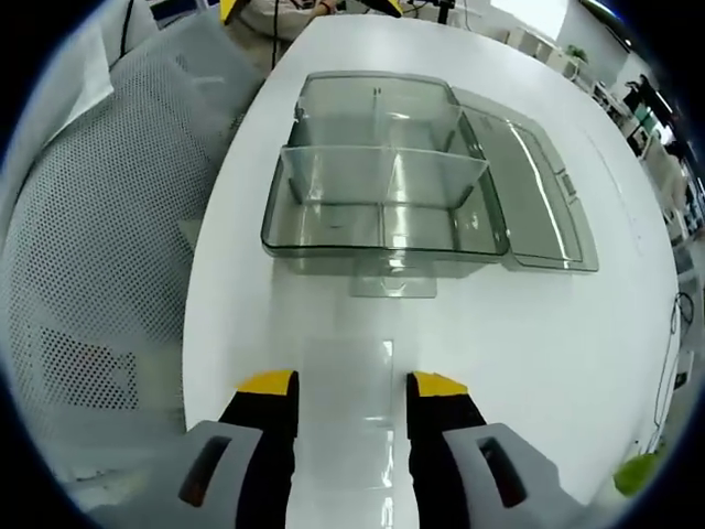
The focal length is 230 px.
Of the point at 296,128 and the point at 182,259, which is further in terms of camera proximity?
the point at 182,259

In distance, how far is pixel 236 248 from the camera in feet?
0.47

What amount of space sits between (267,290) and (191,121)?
0.19 metres

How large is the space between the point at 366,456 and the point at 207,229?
188mm

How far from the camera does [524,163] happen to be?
0.456 feet

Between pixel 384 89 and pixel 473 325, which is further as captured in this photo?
pixel 384 89

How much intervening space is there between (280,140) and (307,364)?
177 millimetres

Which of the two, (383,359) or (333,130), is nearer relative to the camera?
(383,359)

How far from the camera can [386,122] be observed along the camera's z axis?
176 millimetres

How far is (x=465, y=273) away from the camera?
0.13 metres

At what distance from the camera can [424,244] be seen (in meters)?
0.14

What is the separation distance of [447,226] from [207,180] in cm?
21.4

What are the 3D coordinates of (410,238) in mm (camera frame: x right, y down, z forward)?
(36, -20, 142)

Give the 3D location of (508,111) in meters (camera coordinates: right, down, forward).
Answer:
(0.150, -0.152, 0.149)

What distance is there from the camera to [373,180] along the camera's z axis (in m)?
0.13

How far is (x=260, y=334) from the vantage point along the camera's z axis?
12.8 cm

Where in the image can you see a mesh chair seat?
(120, 255)

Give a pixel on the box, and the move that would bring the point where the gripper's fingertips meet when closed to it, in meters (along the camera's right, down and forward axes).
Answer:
[381,204], offset (0.015, -0.105, 0.025)

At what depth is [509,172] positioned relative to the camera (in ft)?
0.44
